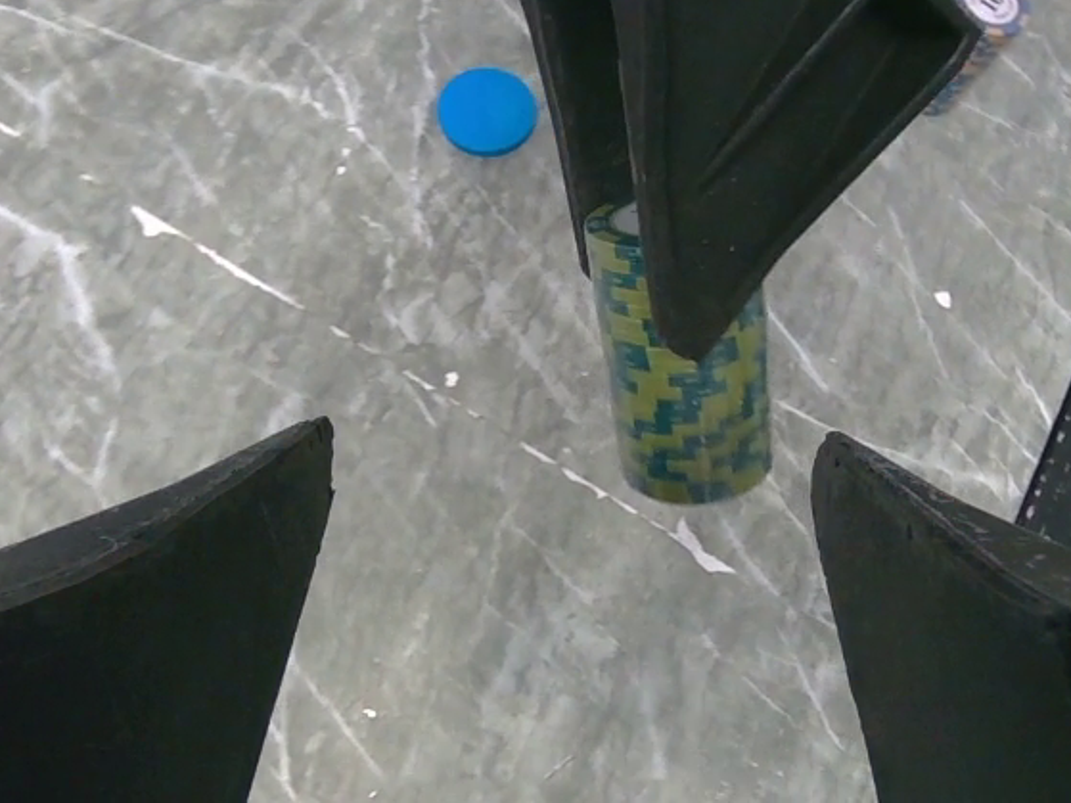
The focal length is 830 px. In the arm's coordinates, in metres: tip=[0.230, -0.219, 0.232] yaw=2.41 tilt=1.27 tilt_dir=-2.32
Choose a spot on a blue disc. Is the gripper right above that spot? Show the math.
Blue disc: pixel (483, 104)
Where the gripper would land: (551, 579)
Error right in the picture ≈ -0.043 m
Error up in the picture ≈ 0.232 m
Picture right, in the arm's axes = (cos(yaw), sin(yaw)) = (cos(2.41), sin(2.41)) = (-0.744, 0.668)
Picture up, in the arm's axes = (-sin(yaw), cos(yaw)) = (-0.668, -0.744)
Move = error right × picture right + error up × picture up = -0.043 × (-0.744, 0.668) + 0.232 × (-0.668, -0.744) = (-0.123, -0.201) m
New position = tip + move = (0.230, -0.219) + (-0.123, -0.201) = (0.107, -0.420) m
Distance to move = √((-0.123)² + (-0.201)²) = 0.236 m
Lined up (within 0.02 m)? 0.236 ≥ 0.02, so no
